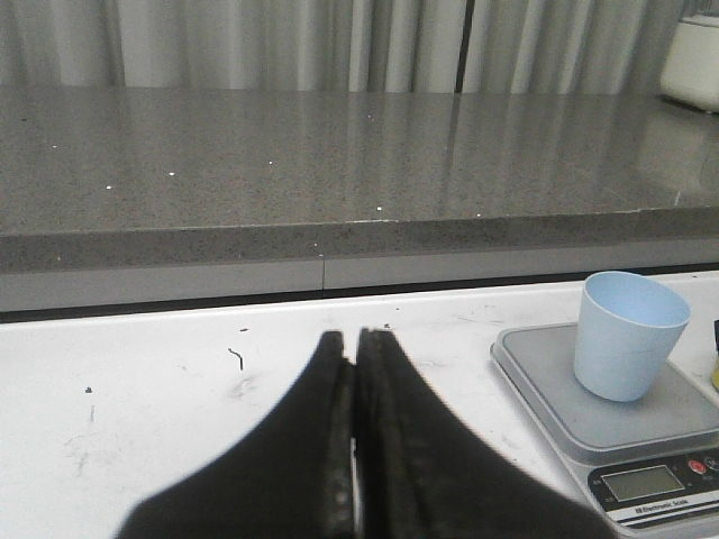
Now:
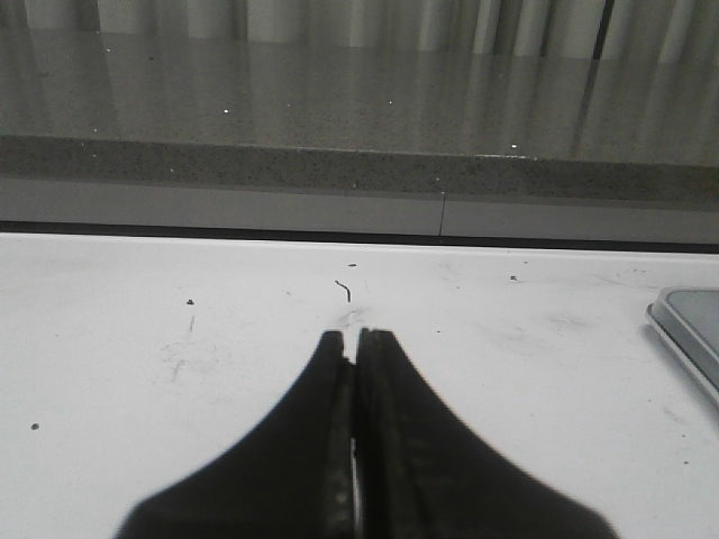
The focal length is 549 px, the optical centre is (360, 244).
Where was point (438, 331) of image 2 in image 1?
hidden
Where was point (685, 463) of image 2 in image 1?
hidden
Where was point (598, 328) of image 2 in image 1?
[454, 368]
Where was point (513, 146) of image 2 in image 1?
[381, 209]
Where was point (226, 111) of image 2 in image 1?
[109, 187]
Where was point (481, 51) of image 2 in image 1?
[356, 89]
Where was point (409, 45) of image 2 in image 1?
[289, 85]
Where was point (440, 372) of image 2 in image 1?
hidden
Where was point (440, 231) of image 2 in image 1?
[323, 286]
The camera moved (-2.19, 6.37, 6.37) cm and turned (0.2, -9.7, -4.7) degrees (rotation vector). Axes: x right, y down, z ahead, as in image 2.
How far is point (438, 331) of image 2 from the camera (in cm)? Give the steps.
In image 1: hidden, so can't triangulate
Depth by eye ≈ 42.6 cm
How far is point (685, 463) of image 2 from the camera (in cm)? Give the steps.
In image 1: hidden, so can't triangulate
Depth by eye ≈ 32.5 cm
